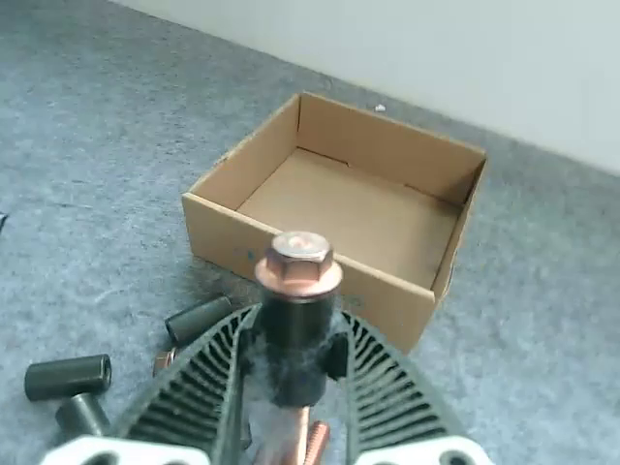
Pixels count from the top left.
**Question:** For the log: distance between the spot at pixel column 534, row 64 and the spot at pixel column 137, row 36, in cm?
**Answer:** Looks like 43.2 cm.

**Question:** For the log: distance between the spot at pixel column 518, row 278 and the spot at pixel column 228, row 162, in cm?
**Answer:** Looks like 21.2 cm.

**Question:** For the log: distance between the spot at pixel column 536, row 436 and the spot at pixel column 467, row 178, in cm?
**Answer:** Looks like 17.6 cm.

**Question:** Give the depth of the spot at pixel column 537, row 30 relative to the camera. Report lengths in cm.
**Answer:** 37.2 cm from the camera.

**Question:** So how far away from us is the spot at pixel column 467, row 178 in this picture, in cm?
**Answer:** 32.6 cm or so.

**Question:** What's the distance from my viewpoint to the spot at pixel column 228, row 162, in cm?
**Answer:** Its depth is about 28.1 cm.

